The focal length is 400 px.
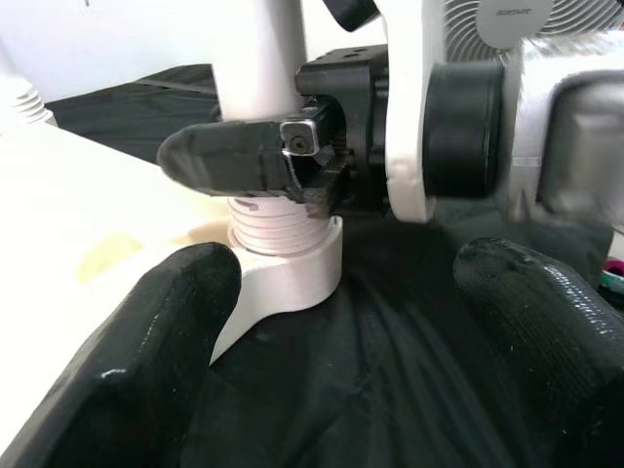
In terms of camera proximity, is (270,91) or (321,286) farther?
(321,286)

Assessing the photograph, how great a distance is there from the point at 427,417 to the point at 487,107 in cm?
11.2

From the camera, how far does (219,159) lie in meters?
0.139

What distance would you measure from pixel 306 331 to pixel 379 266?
0.058 m

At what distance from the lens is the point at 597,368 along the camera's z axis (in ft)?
0.191

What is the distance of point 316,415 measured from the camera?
0.153m

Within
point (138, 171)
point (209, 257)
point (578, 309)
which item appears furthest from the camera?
point (138, 171)

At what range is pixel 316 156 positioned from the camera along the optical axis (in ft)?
0.429

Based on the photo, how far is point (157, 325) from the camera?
6.4 centimetres

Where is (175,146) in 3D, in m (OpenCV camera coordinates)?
(-0.054, -0.033, 0.151)

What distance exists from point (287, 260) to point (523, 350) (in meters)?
0.126

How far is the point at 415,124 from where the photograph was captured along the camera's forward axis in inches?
4.28

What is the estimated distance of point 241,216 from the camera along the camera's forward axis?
0.592ft

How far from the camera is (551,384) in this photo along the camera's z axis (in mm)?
65

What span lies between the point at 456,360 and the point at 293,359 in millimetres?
70

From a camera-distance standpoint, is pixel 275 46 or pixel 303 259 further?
pixel 303 259

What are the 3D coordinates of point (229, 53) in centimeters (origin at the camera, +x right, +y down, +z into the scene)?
(-3.1, -6.4, 14.1)

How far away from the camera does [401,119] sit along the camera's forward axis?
0.110 meters

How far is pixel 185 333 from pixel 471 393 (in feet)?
0.423

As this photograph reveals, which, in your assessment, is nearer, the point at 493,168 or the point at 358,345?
the point at 493,168

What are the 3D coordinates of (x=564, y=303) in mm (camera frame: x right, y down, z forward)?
(41, 12, 65)

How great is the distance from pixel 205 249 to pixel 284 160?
4.6 cm

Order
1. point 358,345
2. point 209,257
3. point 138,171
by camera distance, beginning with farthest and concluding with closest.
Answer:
point 138,171, point 358,345, point 209,257
